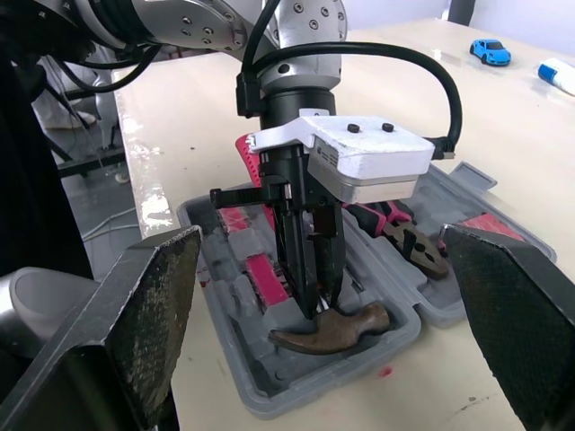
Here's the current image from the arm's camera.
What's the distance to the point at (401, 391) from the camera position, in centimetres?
20.6 cm

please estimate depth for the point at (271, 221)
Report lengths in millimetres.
291 mm

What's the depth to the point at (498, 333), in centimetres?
7.6 cm

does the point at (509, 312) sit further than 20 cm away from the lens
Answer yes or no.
No

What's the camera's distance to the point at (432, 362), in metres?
0.218 m

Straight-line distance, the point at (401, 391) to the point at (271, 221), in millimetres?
154 mm

